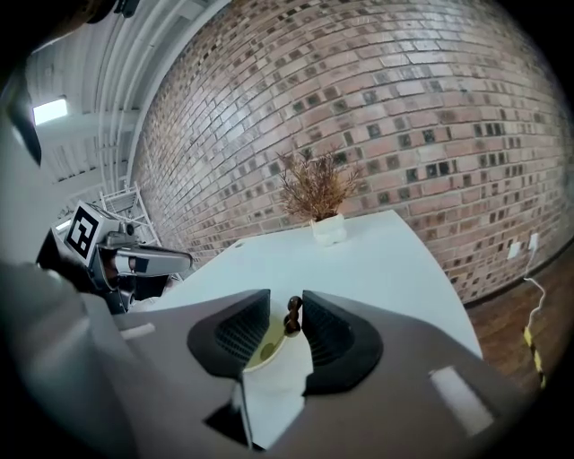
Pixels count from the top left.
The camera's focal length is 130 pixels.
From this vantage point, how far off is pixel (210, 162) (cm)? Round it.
68
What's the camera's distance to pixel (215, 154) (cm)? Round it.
64
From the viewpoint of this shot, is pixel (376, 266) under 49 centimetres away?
Yes
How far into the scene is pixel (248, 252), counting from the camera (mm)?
553
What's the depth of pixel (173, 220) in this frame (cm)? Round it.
116
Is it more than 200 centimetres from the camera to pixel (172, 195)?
No
